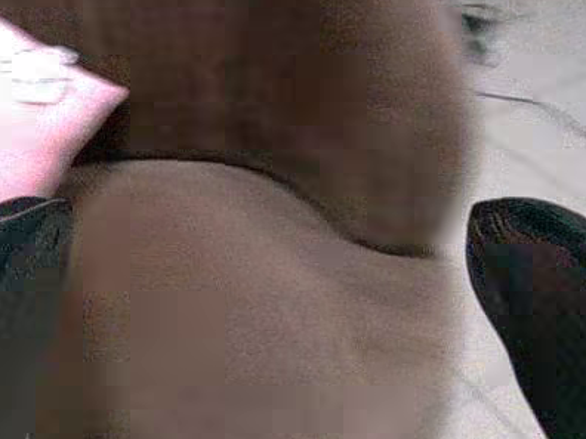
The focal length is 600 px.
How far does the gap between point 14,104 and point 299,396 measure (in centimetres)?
39.6

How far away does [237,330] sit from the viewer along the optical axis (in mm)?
561

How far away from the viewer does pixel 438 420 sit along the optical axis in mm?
572

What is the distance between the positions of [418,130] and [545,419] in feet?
1.63

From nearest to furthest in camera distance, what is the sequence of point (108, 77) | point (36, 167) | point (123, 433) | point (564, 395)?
point (564, 395) < point (123, 433) < point (36, 167) < point (108, 77)

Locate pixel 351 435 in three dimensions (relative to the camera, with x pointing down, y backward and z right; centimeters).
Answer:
(17.6, -51.7, 4.6)

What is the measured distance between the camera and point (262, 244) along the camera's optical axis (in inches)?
25.78

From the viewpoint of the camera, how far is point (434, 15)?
0.59 m

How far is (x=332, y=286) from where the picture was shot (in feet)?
2.03

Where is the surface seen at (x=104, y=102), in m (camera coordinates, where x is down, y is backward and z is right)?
(-0.135, -0.674, -0.220)

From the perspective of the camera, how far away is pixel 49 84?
2.013 ft

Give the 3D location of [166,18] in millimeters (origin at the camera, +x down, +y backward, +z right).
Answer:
(-243, -699, -153)

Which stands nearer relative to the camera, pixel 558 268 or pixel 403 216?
pixel 558 268

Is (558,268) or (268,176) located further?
(268,176)

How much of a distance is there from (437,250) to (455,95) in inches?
6.87

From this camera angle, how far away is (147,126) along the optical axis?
0.76 metres

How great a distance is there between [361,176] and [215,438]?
28.9cm

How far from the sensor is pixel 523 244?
0.306 feet

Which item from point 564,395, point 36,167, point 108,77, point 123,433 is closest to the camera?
point 564,395

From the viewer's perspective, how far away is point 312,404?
520mm

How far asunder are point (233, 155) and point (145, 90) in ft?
0.46

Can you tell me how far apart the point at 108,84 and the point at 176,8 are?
0.12 meters

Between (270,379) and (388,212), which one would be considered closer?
(270,379)
